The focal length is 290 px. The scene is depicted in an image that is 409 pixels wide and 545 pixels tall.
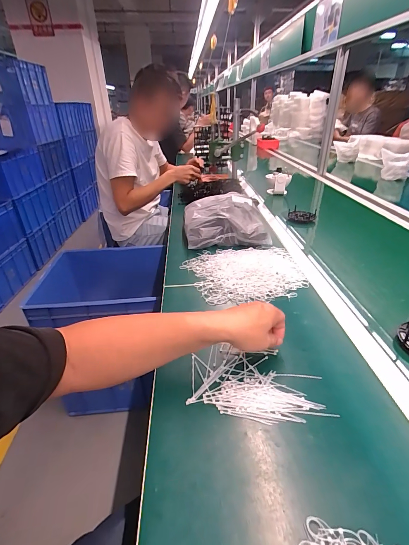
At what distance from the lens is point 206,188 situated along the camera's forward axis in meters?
1.237

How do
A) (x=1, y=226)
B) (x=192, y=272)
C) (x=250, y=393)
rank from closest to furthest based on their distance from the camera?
(x=250, y=393)
(x=192, y=272)
(x=1, y=226)

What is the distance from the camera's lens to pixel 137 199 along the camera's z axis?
1.219m

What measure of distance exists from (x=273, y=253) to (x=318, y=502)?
1.921 ft

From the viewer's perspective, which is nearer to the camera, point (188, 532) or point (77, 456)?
point (188, 532)

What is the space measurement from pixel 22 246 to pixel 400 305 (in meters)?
2.165

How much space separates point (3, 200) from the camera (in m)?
1.829

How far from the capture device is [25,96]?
200.7 centimetres

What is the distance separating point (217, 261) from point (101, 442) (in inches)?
34.36

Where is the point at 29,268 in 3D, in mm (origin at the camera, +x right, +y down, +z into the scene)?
(-1256, -26, 2062)

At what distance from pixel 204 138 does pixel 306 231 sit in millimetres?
1127

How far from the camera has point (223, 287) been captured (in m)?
0.660

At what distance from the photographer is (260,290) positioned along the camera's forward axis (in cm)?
64.3

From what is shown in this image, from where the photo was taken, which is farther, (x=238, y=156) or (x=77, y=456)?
(x=238, y=156)

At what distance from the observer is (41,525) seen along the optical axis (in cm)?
84.7

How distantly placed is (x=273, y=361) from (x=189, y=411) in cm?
15.8

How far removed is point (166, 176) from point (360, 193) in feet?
3.109

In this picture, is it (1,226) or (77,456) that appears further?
(1,226)

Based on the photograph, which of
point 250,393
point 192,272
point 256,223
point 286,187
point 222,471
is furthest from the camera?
point 286,187

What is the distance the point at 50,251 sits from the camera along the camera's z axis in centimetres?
249.2

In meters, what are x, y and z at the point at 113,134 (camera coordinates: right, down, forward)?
(-0.357, -0.541, 1.126)

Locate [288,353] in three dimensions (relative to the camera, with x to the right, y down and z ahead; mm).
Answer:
(144, 138, 488)

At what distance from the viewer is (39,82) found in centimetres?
201.5
